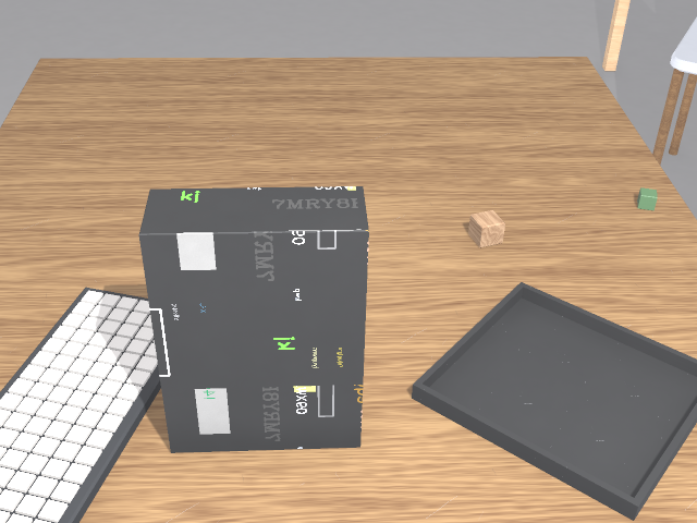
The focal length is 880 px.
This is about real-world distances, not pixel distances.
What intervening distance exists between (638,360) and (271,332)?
0.382m

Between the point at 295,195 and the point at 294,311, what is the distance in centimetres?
8.6

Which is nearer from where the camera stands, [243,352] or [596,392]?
[243,352]

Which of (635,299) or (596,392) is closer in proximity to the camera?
(596,392)

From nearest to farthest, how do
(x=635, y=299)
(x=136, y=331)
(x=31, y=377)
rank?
(x=31, y=377), (x=136, y=331), (x=635, y=299)

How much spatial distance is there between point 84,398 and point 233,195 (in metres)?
0.251

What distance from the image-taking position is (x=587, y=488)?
2.341 ft

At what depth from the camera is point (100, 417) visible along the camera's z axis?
29.82 inches

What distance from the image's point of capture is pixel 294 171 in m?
1.129

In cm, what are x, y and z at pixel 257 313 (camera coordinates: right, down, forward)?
(-6.8, 3.9, 66.0)

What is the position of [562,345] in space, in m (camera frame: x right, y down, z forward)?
(0.209, 0.082, 0.861)

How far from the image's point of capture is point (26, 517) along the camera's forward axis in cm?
67.0

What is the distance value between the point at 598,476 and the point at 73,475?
1.401ft

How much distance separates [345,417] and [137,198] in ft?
1.542

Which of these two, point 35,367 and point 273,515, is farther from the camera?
point 35,367

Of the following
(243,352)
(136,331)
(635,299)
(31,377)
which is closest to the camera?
(243,352)

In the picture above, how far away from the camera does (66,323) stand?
0.854 m

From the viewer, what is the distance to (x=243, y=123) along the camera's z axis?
48.57 inches

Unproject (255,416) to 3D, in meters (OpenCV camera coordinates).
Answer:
(-0.077, 0.128, 0.725)

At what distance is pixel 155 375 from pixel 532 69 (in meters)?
0.865

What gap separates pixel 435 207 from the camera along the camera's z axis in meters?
1.066

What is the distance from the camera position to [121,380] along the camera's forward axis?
79.1 cm

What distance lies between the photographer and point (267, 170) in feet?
3.708
